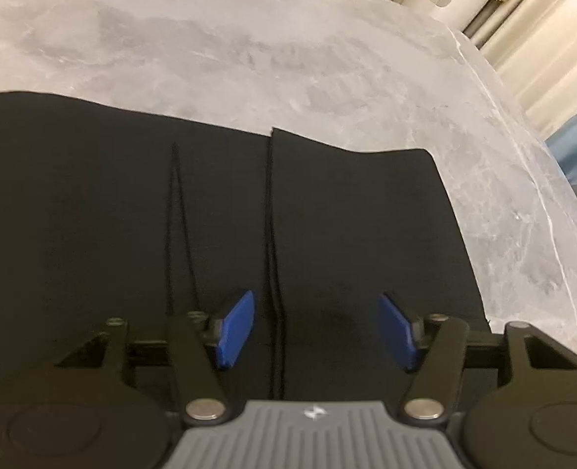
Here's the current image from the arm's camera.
est. distance the surface at (349, 293) to the surface at (367, 93): 20.2 centimeters
spatial distance the surface at (58, 34) to the surface at (305, 368): 27.7 centimeters
camera-to-surface at (398, 246) distance: 21.4 centimeters
the surface at (58, 34) z-depth: 20.8 centimeters
viewer distance to the surface at (38, 347): 11.8 centimeters
camera-to-surface at (367, 93) distance: 31.2 centimeters
closer to camera (the surface at (305, 368) vs the surface at (555, 57)): The surface at (305, 368)
d(the surface at (555, 57), the surface at (38, 347)): 182.7 centimeters
